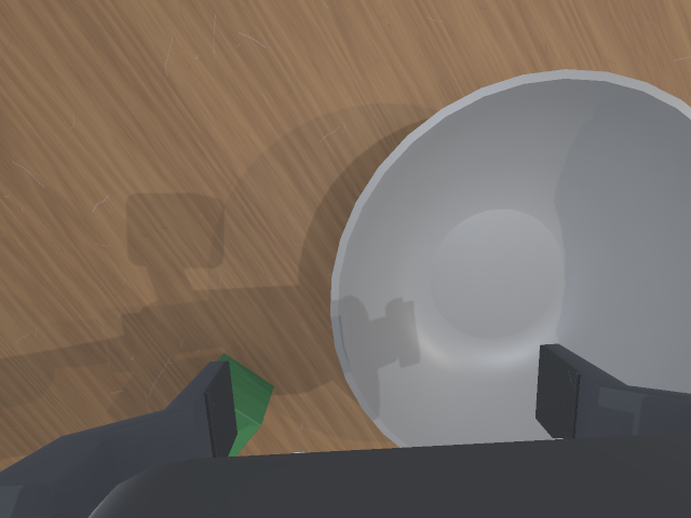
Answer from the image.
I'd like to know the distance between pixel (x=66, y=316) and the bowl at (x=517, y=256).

23.7 centimeters

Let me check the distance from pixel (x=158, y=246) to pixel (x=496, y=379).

18.9 centimeters

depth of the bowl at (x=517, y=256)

17.8 centimeters

